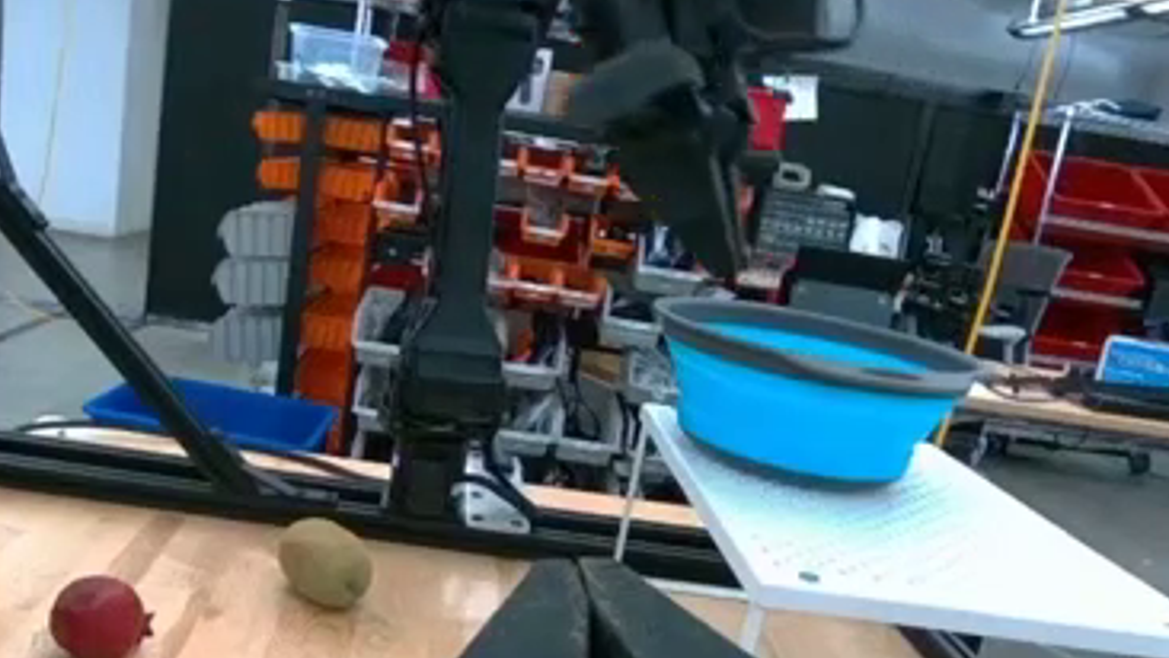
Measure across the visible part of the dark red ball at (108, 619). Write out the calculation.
True size ≈ 4.9 cm
Opposite edges: (52, 619), (148, 619)
Apparent size = 148 − 52 = 96 px
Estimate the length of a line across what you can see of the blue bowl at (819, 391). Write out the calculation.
True size ≈ 14.3 cm
Opposite edges: (679, 371), (936, 423)
Apparent size = √((936 − 679)² + (423 − 371)²) = 262 px
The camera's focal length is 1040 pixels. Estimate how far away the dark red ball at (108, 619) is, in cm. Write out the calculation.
Distance from the camera = focal length × true size / apparent size = 1040 × 4.9 / 96 = 53.1 cm
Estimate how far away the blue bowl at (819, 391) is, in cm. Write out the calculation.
Distance from the camera = focal length × true size / apparent size = 1040 × 14.3 / 262 = 56.8 cm
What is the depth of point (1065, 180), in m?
4.06
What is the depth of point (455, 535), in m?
0.79
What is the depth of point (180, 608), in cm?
63.1
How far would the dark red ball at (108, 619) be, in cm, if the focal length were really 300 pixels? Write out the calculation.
Distance from the camera = focal length × true size / apparent size = 300 × 4.9 / 96 = 15.3 cm
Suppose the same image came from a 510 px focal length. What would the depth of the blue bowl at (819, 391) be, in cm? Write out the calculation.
Distance from the camera = focal length × true size / apparent size = 510 × 14.3 / 262 = 27.8 cm
